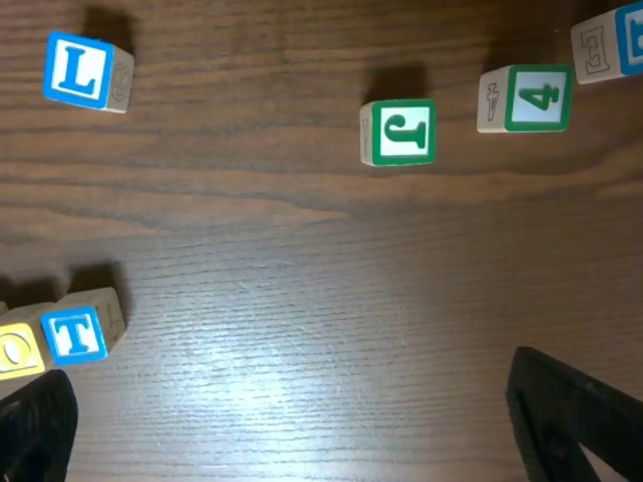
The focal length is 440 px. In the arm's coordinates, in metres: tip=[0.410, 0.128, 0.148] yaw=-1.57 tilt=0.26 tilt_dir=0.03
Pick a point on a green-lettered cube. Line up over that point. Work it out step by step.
Green-lettered cube: pixel (525, 91)
Where the gripper would land: (281, 253)
Gap right in the image ≈ 0.113 m
Gap up in the image ≈ 0.085 m
Image right, in the arm's axes = (cos(yaw), sin(yaw)) = (cos(-1.57), sin(-1.57)) = (0.001, -1.000)
Image up, in the arm's axes = (-sin(yaw), cos(yaw)) = (1.000, 0.001)
Move = gap right * image right + gap up * image up = 0.113 * (0.001, -1.000) + 0.085 * (1.000, 0.001) = (0.085, -0.113) m
New position = tip + move = (0.410, 0.128) + (0.085, -0.113) = (0.495, 0.015) m
Distance to move = sqrt(0.085^2 + (-0.113)^2) = 0.141 m
Lined up to begin with (within 0.02 m)? 0.141 >= 0.02, so no
